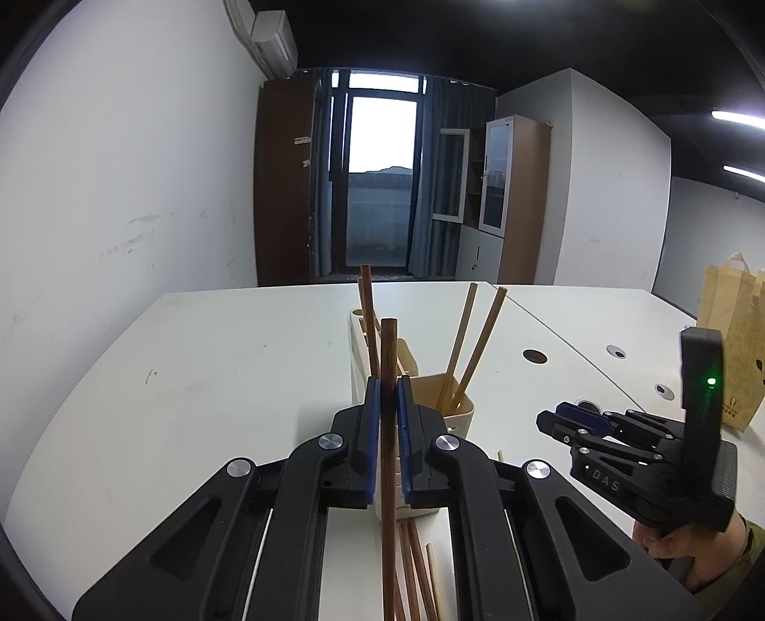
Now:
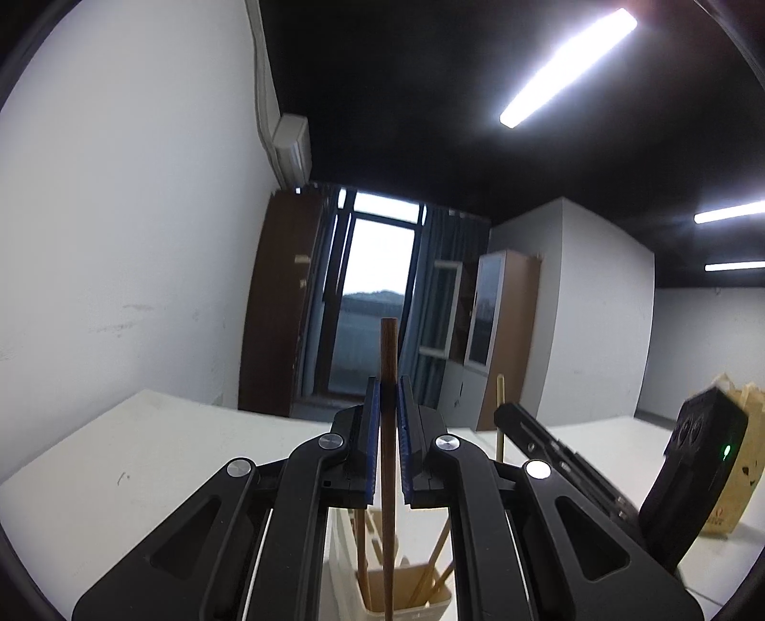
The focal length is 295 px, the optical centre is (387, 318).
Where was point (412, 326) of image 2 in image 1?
[423, 194]
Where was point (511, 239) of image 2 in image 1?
[518, 106]
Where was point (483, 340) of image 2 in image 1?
[496, 206]
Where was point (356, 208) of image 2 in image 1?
[352, 85]
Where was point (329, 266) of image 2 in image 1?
[332, 145]
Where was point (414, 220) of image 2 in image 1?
[414, 90]
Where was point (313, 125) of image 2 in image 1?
[292, 16]
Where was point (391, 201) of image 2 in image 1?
[388, 76]
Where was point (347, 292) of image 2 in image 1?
[353, 167]
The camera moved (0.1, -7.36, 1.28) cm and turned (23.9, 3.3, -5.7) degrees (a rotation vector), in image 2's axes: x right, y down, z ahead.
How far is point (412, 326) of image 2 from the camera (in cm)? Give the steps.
Match in image 1: (423, 194)
Lens distortion: too large to triangulate
Depth: about 318.3 cm
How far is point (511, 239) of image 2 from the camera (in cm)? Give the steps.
Match in image 1: (518, 106)
Lens distortion: too large to triangulate
Depth: about 283.1 cm
